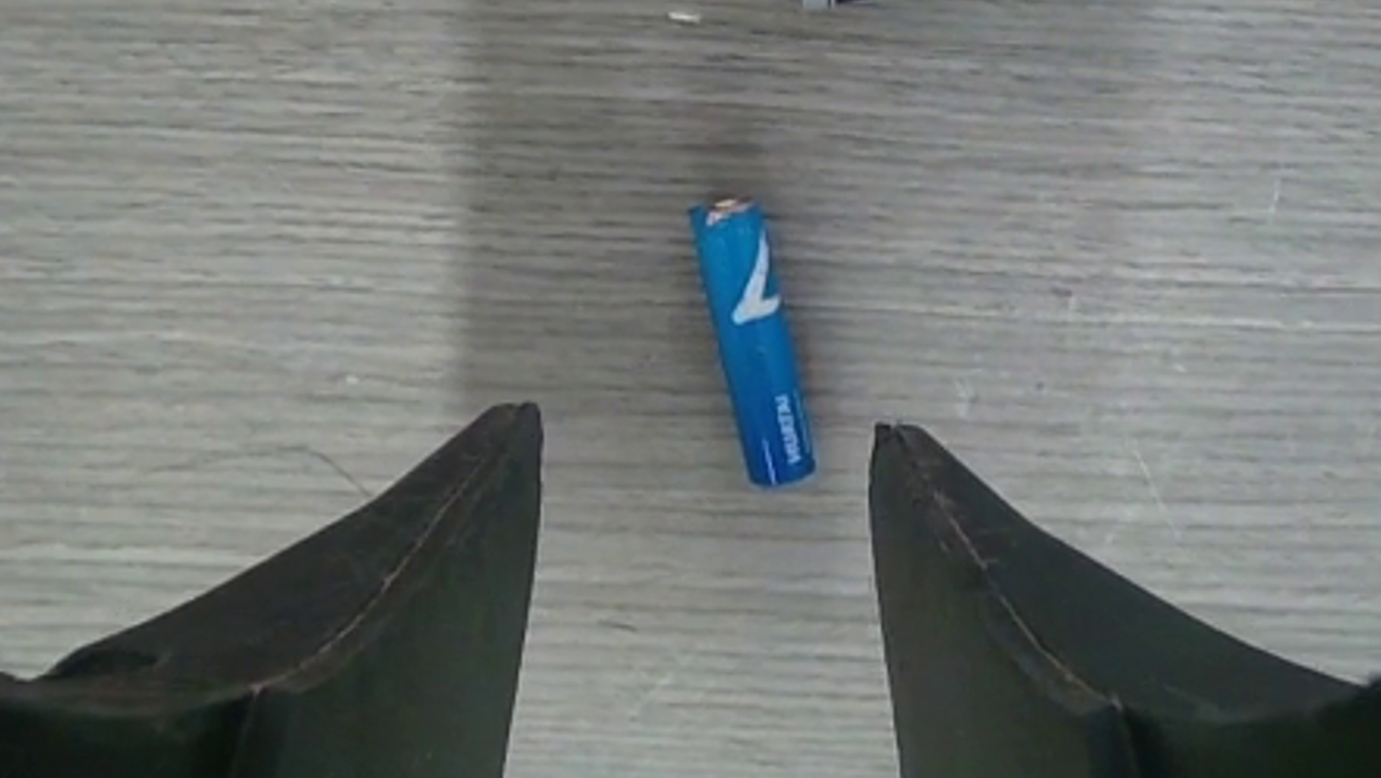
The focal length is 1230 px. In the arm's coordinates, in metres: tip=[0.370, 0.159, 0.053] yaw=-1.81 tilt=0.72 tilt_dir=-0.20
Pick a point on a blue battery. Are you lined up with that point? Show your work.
Blue battery: at (729, 229)
Going straight down, the gripper lands at: (712, 380)
Error right in the image ≈ 0.003 m
Error up in the image ≈ 0.023 m
Image right, in the arm's axes = (cos(yaw), sin(yaw)) = (cos(-1.81), sin(-1.81)) = (-0.237, -0.972)
Image up, in the arm's axes = (-sin(yaw), cos(yaw)) = (0.972, -0.237)
Move = error right × image right + error up × image up = 0.003 × (-0.237, -0.972) + 0.023 × (0.972, -0.237) = (0.022, -0.008) m
Target = tip + move = (0.370, 0.159) + (0.022, -0.008) = (0.392, 0.151) m
Distance to move = √(0.022² + (-0.008)²) = 0.023 m
Lined up (within 0.02 m)? 0.023 ≥ 0.02, so no
